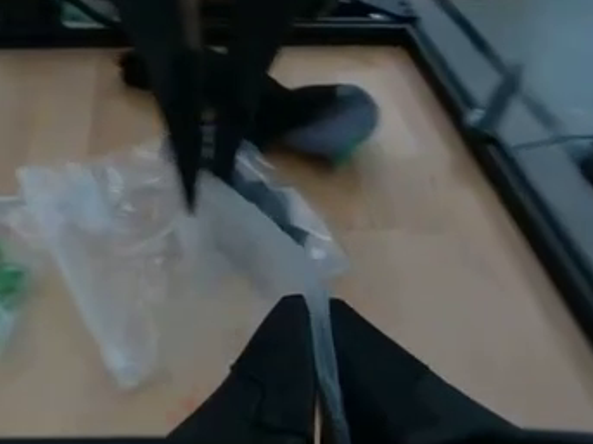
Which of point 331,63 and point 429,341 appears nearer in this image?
point 429,341

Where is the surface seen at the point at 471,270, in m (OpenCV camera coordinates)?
(0.112, 0.032, 0.375)

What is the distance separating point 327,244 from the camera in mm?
370

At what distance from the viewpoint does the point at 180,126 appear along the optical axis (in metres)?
0.169

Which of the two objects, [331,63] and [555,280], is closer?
[555,280]

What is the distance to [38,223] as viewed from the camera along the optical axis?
351 millimetres

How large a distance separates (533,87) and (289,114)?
179.3cm

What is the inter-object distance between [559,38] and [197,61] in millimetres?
2422

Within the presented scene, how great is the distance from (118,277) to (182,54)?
0.665 ft

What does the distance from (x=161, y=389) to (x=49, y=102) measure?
279 mm

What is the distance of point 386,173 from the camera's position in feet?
1.421

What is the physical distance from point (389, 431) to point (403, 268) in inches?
12.31

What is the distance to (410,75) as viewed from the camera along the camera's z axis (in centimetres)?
53.9

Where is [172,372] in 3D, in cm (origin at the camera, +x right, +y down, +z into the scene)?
(-6.6, 8.0, 29.4)

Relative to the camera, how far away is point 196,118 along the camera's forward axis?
0.170m

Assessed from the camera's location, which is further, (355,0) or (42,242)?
(355,0)

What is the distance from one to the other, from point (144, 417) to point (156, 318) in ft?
0.191

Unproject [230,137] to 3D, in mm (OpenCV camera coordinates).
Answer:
(-21, -26, 173)

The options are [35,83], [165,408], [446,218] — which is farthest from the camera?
[35,83]

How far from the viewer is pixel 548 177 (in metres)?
1.631

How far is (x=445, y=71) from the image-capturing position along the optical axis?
0.516m

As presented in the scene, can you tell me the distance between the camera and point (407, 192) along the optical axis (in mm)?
421

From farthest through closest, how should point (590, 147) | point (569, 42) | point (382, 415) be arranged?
point (569, 42) > point (590, 147) > point (382, 415)
